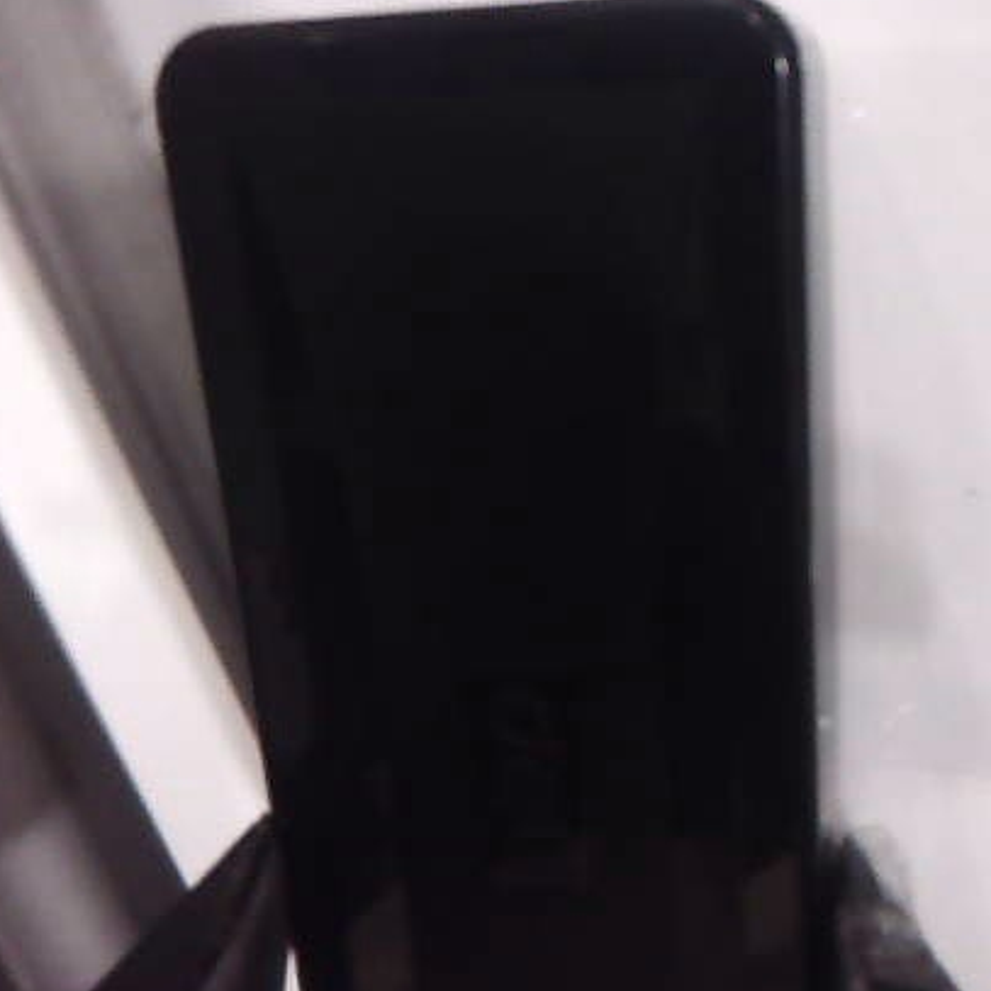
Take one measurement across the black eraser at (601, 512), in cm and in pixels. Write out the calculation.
Real span ≈ 5.2 cm
Opposite edges: (235, 560), (813, 485)
Apparent span = √((813 - 235)² + (560 - 485)²) = 583 px
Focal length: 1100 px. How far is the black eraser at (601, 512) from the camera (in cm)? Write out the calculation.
Depth = focal length × real span / apparent span = 1100 × 5.2 / 583 = 9.8 cm
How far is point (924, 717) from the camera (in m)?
0.11
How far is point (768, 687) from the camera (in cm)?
10.1
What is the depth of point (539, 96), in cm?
9.2
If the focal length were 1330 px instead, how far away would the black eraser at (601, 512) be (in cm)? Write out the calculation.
Depth = focal length × real span / apparent span = 1330 × 5.2 / 583 = 11.9 cm
